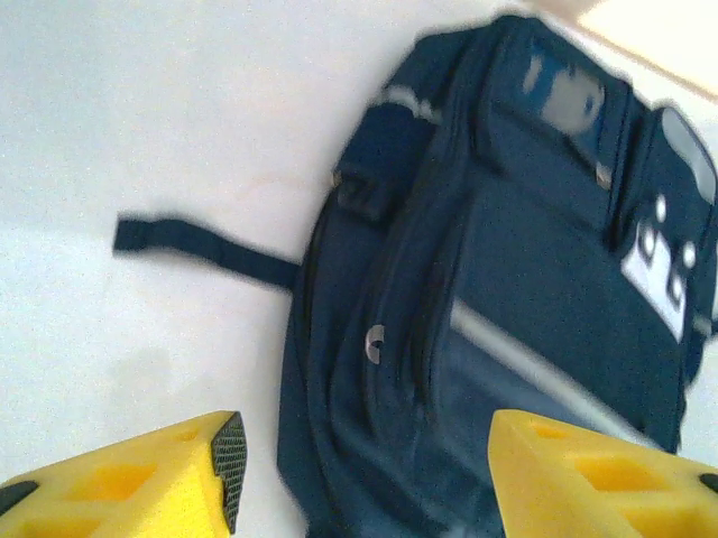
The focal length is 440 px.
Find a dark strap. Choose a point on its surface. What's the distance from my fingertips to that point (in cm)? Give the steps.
Where the fingertips would meet: at (367, 432), depth ≈ 9.4 cm
Dark strap: at (136, 235), depth ≈ 28.1 cm
Forward = object depth − fingertip depth = 28.1 − 9.4 = 18.7 cm
Right of the fingertips ≈ -14.5 cm
Down from the fingertips ≈ -5.6 cm
Straight-line distance = √(forward² + right² + down²) = √(18.7² + (-14.5)² + (-5.6)²) = 24.3 cm
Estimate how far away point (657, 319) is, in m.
0.318
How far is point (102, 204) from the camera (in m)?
0.277
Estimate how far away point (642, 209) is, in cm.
32.5
